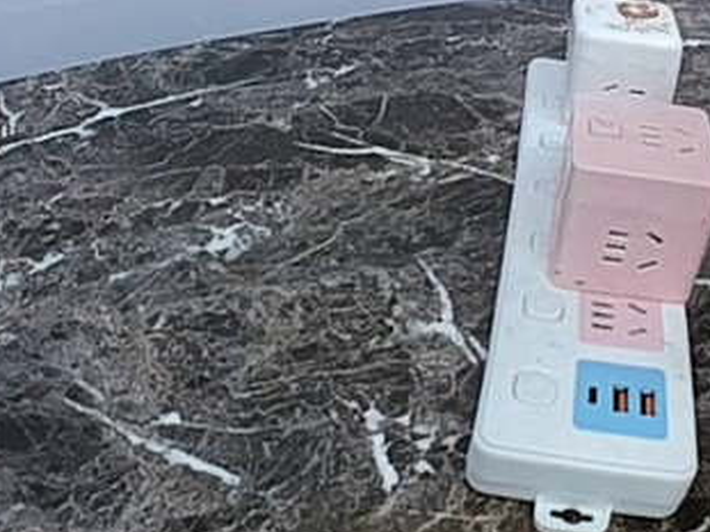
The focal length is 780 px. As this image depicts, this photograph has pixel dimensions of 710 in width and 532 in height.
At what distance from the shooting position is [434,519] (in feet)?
0.87

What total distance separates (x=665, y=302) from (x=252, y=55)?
356mm

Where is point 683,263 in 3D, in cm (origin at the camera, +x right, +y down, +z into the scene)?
(12.8, 0.1, 28.8)

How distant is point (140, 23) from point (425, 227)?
317 mm

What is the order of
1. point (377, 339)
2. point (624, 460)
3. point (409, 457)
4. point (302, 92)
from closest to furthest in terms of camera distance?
point (624, 460)
point (409, 457)
point (377, 339)
point (302, 92)

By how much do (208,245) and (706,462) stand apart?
24.8 cm

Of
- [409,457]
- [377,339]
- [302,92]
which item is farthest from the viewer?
[302,92]

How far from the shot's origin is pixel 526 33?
574mm

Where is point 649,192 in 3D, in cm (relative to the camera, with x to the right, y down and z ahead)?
(10.7, -2.5, 27.2)

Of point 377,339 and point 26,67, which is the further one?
point 26,67

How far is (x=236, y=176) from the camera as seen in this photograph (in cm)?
42.6

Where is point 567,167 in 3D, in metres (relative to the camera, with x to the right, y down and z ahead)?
(0.079, -0.036, 0.283)

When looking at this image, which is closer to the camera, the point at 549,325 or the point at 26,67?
the point at 549,325

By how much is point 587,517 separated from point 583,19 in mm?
243

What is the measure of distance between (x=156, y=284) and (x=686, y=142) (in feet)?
0.79

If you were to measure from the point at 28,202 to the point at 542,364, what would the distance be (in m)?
0.29

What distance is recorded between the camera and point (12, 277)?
36.2 centimetres

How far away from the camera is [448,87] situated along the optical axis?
0.50 m

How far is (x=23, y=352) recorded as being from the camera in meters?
0.32

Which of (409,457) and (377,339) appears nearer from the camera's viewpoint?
(409,457)

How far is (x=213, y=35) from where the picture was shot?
1.963ft

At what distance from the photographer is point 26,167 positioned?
1.430ft

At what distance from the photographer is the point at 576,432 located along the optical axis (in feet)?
0.83
